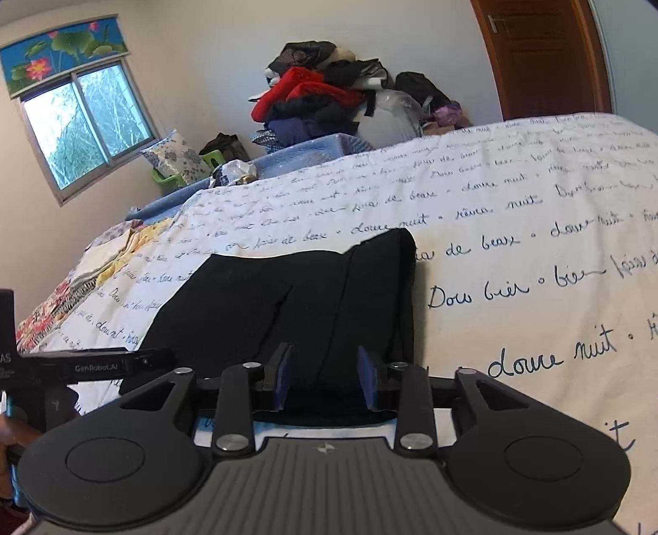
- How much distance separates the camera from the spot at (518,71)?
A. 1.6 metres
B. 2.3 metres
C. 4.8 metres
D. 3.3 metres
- A
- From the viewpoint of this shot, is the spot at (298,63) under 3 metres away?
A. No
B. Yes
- B
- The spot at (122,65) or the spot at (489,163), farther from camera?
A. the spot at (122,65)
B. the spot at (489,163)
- A
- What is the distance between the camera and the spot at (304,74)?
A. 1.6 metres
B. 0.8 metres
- A
